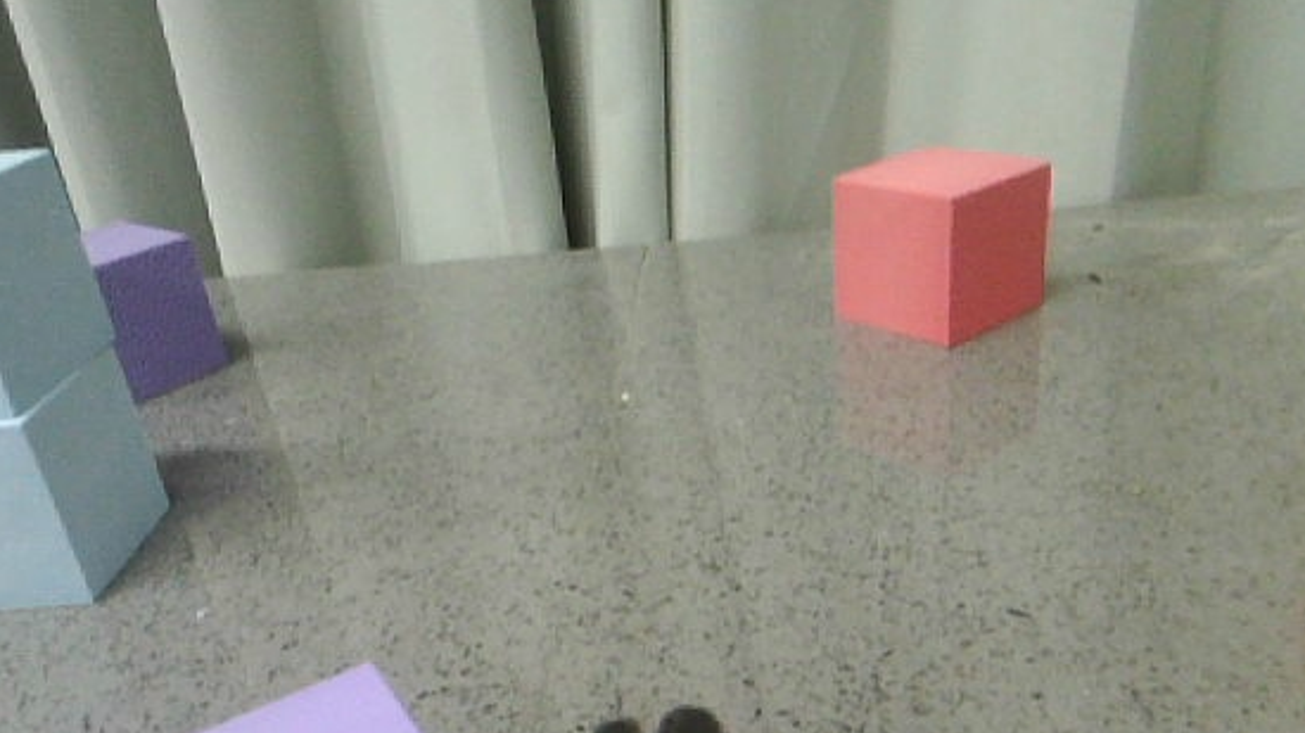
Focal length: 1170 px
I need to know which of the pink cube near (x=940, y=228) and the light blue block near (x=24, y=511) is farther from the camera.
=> the pink cube
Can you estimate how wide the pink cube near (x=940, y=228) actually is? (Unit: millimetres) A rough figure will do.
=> 83 mm
